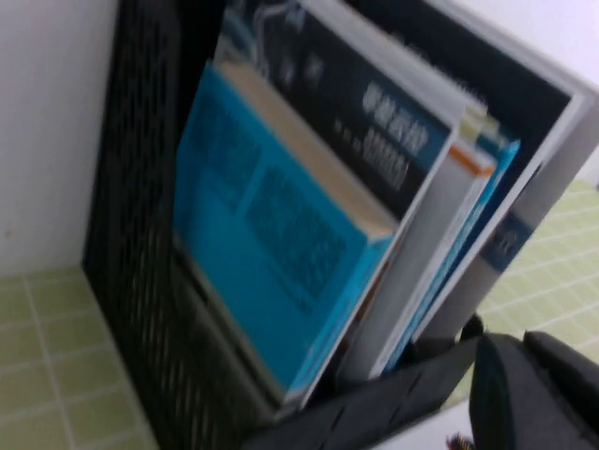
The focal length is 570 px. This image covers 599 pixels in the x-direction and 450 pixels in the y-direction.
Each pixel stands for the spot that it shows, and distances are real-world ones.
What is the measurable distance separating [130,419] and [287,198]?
0.236 metres

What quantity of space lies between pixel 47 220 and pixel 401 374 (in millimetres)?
326

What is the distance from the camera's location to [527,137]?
37.9 cm

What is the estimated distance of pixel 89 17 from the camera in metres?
0.414

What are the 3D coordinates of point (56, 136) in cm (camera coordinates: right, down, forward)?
(-19.5, -7.5, 45.6)

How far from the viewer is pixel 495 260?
1.460 ft

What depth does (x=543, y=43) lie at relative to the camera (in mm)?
706

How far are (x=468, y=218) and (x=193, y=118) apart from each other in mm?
197

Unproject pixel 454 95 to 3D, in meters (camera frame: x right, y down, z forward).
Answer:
(0.076, -0.067, 0.284)

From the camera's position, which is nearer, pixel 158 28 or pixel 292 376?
pixel 292 376

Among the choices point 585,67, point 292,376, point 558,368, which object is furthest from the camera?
point 585,67

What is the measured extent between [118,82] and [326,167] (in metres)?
0.205

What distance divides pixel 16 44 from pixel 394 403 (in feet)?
1.258

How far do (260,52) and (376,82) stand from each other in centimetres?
10.9

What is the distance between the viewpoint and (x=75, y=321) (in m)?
0.499

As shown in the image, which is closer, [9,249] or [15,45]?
[15,45]

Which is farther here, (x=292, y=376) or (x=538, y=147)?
(x=538, y=147)

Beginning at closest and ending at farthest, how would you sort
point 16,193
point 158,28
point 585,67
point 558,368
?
point 558,368 < point 158,28 < point 16,193 < point 585,67

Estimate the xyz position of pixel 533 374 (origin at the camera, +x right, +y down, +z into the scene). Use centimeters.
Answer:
(3.8, 2.4, 9.5)

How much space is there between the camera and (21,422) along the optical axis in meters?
0.414

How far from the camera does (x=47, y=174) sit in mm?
473

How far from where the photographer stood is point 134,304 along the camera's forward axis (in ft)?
1.489

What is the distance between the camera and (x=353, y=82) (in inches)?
12.27
